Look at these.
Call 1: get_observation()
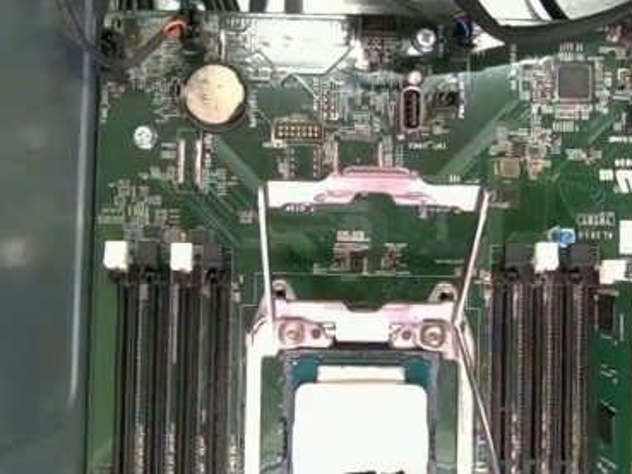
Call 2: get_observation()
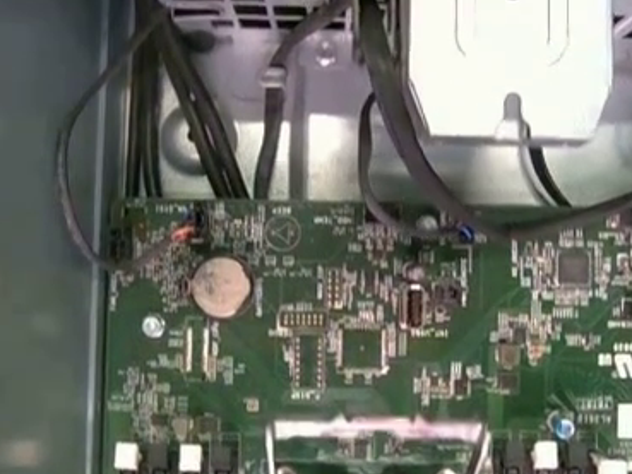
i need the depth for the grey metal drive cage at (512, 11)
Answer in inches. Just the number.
6.2
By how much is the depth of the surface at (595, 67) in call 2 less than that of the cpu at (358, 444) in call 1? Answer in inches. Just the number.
2.5
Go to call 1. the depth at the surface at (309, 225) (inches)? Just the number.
9.1
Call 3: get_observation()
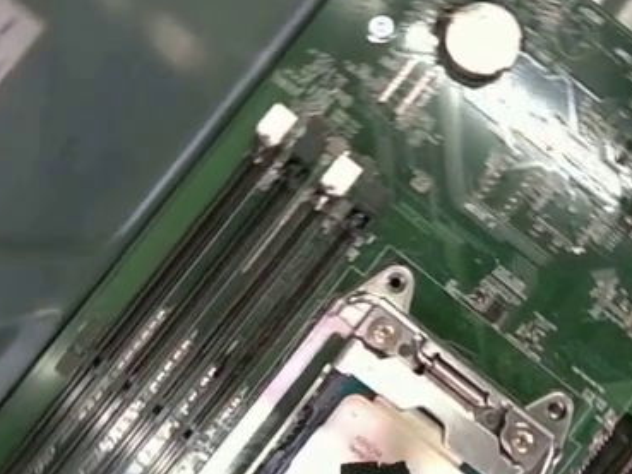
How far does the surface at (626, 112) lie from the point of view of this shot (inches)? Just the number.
7.3
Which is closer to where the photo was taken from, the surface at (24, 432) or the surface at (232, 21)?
surface at (232, 21)
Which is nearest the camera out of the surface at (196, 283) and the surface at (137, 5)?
surface at (137, 5)
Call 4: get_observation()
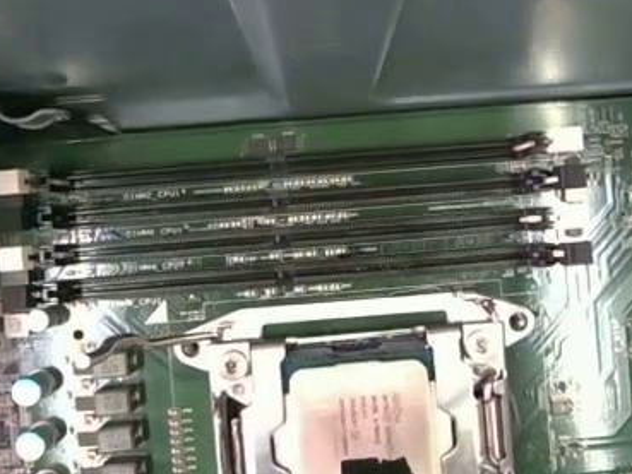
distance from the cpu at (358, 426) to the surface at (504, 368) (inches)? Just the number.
1.7
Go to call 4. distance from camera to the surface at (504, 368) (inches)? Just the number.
7.5
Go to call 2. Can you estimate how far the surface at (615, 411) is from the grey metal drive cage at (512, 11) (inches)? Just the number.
5.9
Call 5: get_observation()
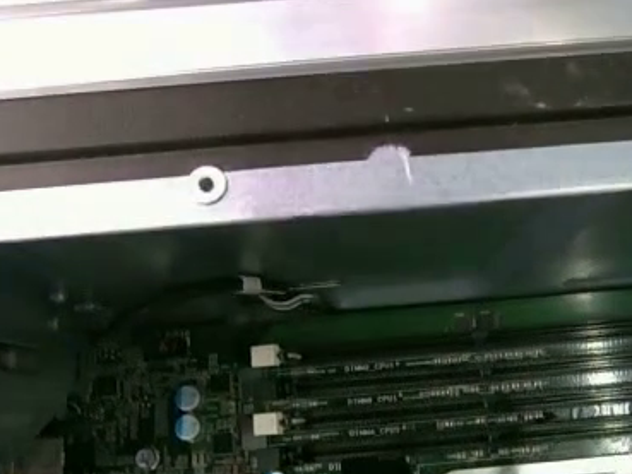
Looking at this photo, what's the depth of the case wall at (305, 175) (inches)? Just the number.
3.3
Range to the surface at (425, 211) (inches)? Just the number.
3.3
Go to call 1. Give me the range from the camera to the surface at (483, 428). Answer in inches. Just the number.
8.8
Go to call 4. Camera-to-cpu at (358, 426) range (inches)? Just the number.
7.4
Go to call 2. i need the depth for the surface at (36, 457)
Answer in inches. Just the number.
7.6
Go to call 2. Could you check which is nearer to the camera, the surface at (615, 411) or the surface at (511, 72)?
surface at (511, 72)
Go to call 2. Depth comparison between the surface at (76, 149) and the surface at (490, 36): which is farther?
surface at (76, 149)
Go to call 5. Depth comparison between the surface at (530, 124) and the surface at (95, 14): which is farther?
surface at (95, 14)
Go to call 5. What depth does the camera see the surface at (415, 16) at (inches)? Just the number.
11.1
